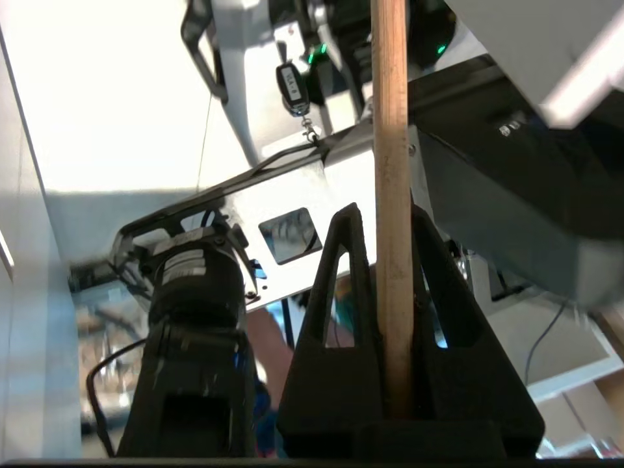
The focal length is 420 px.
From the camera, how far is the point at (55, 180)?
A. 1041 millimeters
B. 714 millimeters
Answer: A
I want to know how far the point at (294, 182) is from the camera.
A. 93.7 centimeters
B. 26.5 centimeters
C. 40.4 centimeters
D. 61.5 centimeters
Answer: C
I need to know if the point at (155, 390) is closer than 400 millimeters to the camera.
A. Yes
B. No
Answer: A
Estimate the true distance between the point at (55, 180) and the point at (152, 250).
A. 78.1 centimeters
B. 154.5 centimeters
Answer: A
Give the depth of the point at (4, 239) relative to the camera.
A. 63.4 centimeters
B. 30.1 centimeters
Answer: A
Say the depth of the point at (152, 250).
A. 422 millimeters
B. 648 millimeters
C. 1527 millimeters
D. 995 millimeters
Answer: A
